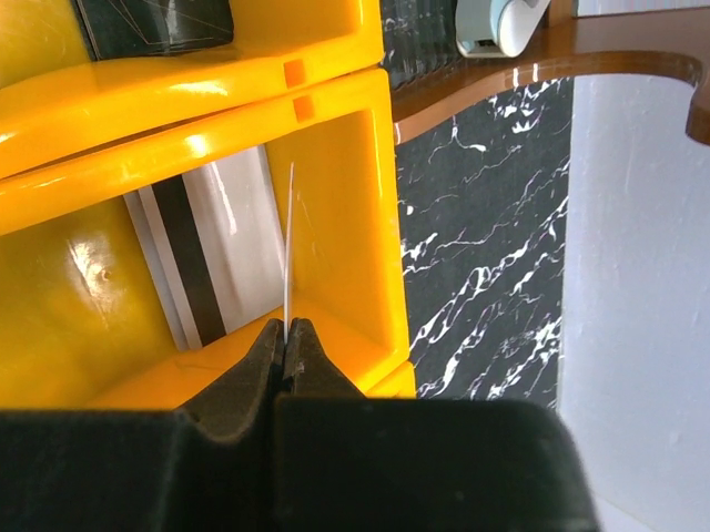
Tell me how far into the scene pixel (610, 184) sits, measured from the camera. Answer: 437 mm
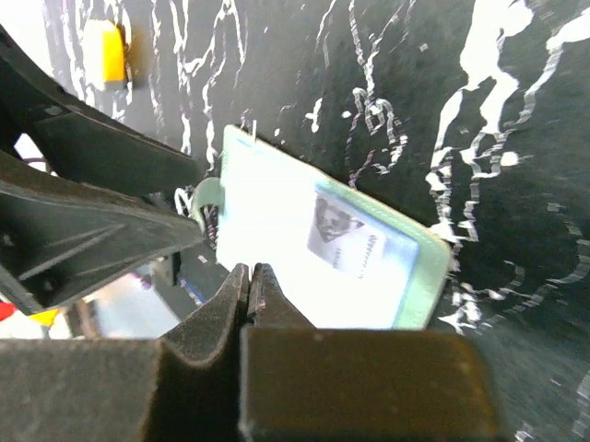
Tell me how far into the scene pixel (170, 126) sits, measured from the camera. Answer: 315 mm
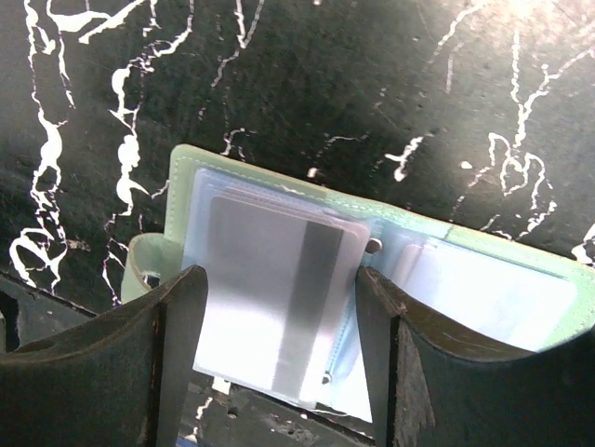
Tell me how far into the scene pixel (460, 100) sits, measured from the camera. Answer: 122 mm
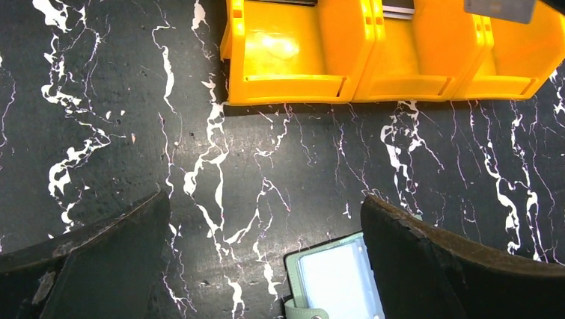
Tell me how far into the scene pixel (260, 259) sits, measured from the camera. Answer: 302 mm
